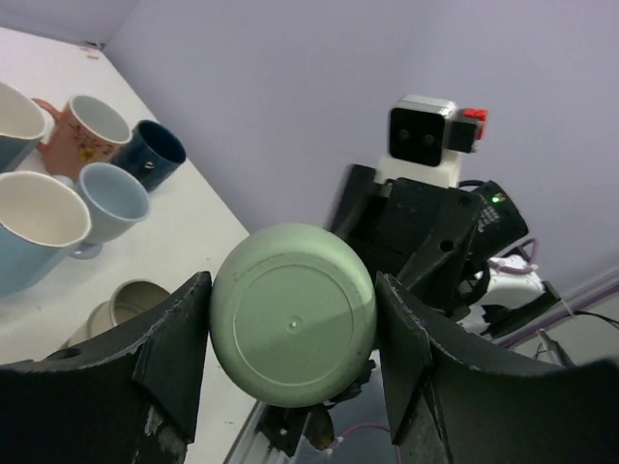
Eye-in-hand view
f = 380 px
1. Along the viewing direction, how far away is the spot at pixel [160, 70]?
82.5 cm
2. The spot at pixel [47, 159] — depth?
48.5 cm
3. Estimate the distance between the camera and the spot at pixel [389, 264].
23.3 cm
